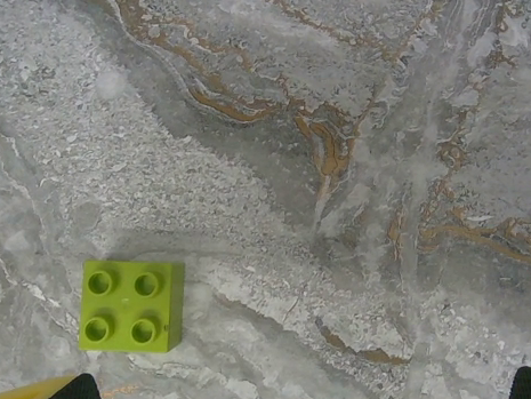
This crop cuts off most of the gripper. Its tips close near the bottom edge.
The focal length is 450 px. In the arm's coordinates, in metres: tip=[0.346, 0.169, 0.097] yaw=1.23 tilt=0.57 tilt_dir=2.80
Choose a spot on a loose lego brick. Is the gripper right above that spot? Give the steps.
Loose lego brick: at (133, 305)
Where the gripper would land: (303, 341)
Offset right in the picture: about -0.060 m
Offset up in the picture: about 0.016 m
Picture right, in the arm's axes = (cos(yaw), sin(yaw)) = (cos(1.23), sin(1.23)) = (0.334, 0.942)
Picture up, in the arm's axes = (-sin(yaw), cos(yaw)) = (-0.942, 0.334)
Move = offset right * picture right + offset up * picture up = -0.060 * (0.334, 0.942) + 0.016 * (-0.942, 0.334) = (-0.035, -0.051) m
Target = tip + move = (0.346, 0.169) + (-0.035, -0.051) = (0.311, 0.118) m
Distance to move = sqrt((-0.035)^2 + (-0.051)^2) = 0.062 m
Lined up (within 0.02 m)? 0.062 >= 0.02, so no
